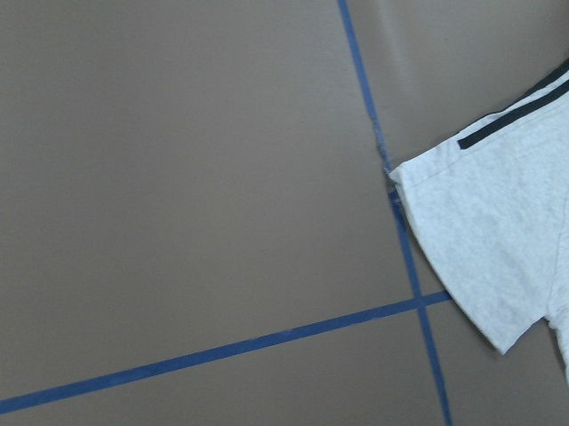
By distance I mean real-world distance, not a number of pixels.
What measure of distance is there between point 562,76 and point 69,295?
1.977ft

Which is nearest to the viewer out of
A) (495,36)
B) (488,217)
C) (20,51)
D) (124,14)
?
(20,51)

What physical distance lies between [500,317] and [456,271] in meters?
0.07

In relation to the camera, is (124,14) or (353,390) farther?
(124,14)

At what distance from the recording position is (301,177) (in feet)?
1.36

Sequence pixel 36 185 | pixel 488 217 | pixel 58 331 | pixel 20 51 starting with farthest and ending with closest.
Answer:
pixel 488 217 → pixel 20 51 → pixel 36 185 → pixel 58 331

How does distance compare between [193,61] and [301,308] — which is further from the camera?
[193,61]

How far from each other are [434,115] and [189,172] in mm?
277

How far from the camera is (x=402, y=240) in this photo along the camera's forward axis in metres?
0.42

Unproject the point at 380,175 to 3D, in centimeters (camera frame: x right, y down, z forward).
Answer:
(10.0, -4.2, 43.3)

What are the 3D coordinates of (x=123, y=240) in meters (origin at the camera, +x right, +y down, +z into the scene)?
(-0.143, 0.023, 0.366)

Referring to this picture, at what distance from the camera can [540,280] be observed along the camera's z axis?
0.44m

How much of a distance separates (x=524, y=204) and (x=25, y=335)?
0.51m

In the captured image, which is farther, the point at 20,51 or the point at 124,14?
the point at 124,14

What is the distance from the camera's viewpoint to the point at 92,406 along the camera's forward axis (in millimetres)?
332

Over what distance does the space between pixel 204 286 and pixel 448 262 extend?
24.5cm

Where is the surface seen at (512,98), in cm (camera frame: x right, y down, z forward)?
(27.3, -14.0, 49.4)

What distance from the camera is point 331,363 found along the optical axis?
0.38 metres

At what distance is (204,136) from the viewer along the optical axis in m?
0.40

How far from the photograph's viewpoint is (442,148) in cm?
44.9

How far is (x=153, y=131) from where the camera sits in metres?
0.39

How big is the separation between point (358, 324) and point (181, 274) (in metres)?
0.17

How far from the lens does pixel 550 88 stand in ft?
1.65
